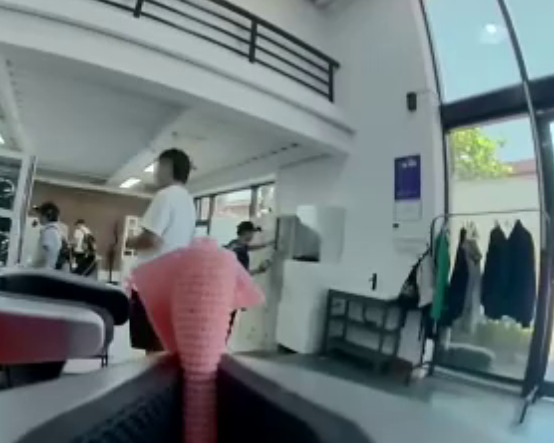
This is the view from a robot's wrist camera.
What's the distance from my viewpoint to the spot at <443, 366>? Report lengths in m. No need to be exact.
3.00 m
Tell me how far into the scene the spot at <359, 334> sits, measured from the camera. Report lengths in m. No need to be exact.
3.41 m
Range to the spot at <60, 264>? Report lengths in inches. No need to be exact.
109 in
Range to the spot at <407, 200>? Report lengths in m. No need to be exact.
3.28 m
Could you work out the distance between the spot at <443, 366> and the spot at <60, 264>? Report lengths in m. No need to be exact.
4.29 m
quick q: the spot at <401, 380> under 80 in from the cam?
no
